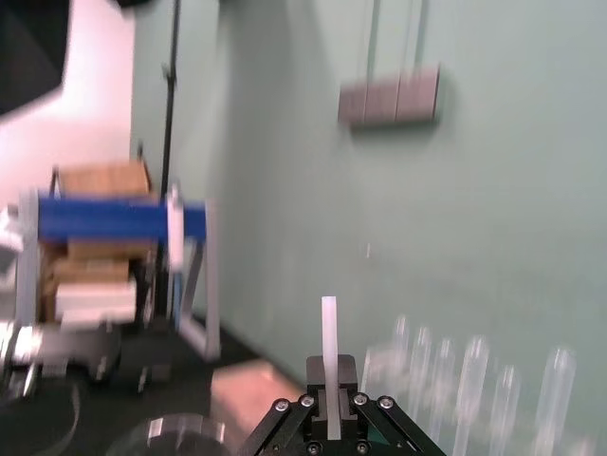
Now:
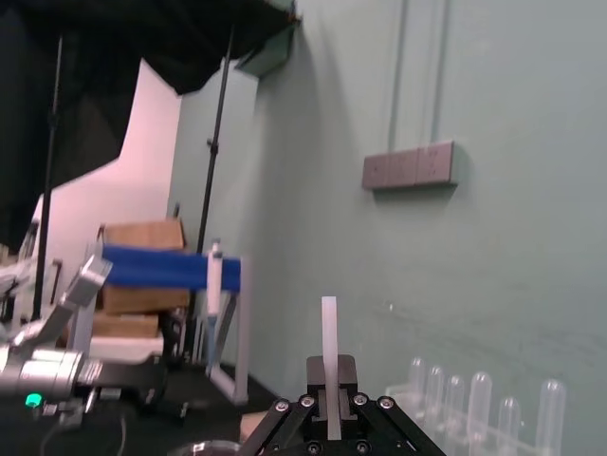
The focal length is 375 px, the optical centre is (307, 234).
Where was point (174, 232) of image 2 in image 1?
[138, 173]
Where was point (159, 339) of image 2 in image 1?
[131, 288]
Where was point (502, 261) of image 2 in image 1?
[485, 205]
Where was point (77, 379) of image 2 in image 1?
[11, 359]
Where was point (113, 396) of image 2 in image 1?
[57, 374]
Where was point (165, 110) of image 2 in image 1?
[114, 34]
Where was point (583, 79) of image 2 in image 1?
out of view
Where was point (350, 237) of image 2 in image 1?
[325, 178]
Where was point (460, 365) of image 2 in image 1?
[436, 310]
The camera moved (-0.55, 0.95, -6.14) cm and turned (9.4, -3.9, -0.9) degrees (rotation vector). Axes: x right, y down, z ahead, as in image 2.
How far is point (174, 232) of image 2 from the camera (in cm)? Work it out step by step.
Same point in image 1: (138, 173)
Lens distortion: small
Without the rotation = (138, 173) rotated by (-9.4, 3.9, 0.9) degrees = (170, 234)
Shift in x = 170 − 174 = -4 px, too small to triangulate
Depth ≈ 183.6 cm
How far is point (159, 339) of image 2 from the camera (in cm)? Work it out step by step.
Same point in image 1: (131, 288)
Lens distortion: small
Without the rotation = (131, 288) rotated by (-9.4, 3.9, 0.9) degrees = (154, 348)
Shift in y = 348 − 339 = 9 px, too small to triangulate
Depth ≈ 173.4 cm
